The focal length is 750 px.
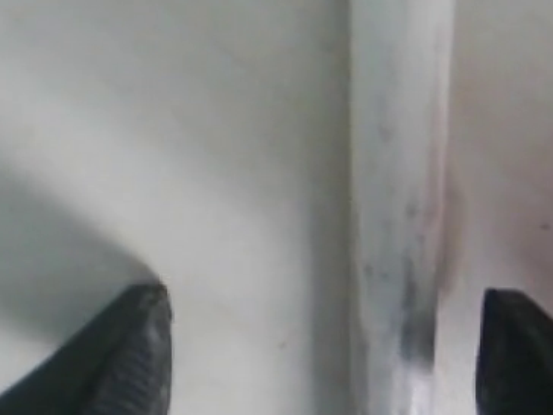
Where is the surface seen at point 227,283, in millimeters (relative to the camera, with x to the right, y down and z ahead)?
(-8, 12, 123)

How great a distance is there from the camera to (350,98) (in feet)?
0.36

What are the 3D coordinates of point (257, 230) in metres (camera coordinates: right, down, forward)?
(-0.003, 0.004, 0.119)

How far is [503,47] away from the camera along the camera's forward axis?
0.357 ft

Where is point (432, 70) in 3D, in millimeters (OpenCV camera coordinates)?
(22, -19, 104)

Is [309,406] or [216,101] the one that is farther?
[309,406]

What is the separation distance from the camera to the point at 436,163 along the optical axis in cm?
10.9

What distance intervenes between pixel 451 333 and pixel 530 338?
0.120ft

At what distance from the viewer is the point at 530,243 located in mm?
127

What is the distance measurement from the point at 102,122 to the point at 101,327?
2.8 centimetres

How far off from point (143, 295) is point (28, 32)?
1.58 inches

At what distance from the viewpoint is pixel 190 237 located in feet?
0.39

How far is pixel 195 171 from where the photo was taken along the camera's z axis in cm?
11.3

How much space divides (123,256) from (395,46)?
0.05 meters

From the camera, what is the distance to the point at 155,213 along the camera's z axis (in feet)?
0.38

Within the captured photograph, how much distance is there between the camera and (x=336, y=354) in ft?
0.44

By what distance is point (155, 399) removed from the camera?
0.373 ft

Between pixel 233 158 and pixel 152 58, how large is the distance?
0.02m

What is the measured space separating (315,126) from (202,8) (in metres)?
0.02

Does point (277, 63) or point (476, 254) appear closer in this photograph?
point (277, 63)

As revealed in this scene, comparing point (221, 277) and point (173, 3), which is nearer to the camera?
point (173, 3)
